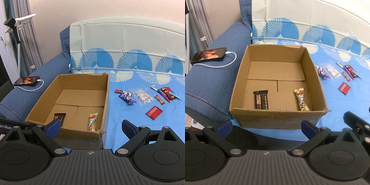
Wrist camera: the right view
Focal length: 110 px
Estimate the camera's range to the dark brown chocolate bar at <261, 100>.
0.369 m.
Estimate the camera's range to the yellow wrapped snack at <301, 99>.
0.366 m.
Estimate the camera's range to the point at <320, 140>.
0.073 m.
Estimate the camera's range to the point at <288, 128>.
0.348 m.
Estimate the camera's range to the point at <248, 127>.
0.342 m.
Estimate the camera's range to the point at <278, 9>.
0.521 m.
